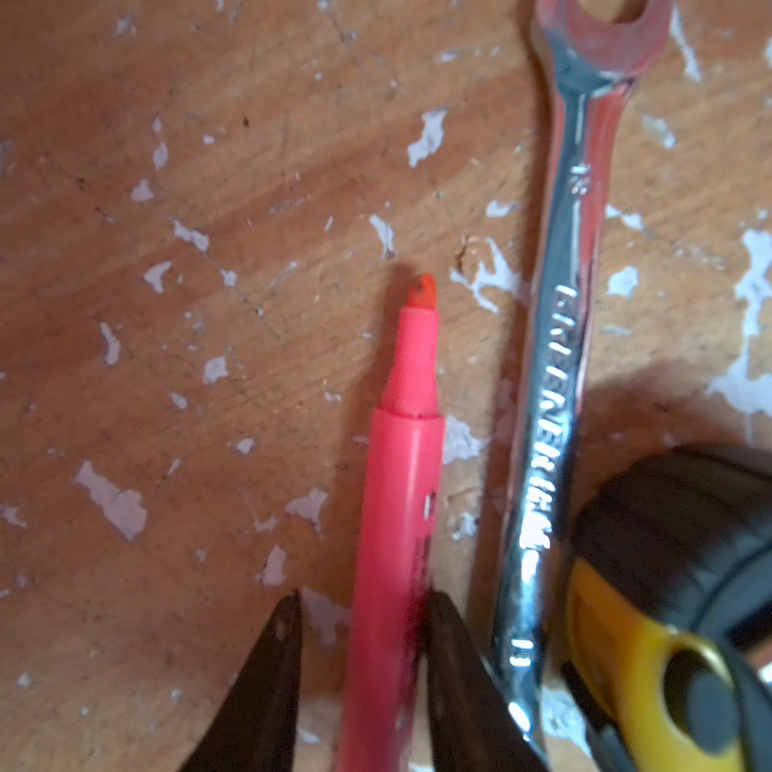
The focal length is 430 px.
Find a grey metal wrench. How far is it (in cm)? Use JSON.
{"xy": [550, 373], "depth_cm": 8.7}
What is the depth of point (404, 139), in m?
0.091
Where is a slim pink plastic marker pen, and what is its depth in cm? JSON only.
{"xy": [395, 508], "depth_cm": 8.4}
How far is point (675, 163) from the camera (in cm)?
8.9
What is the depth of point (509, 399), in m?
0.094
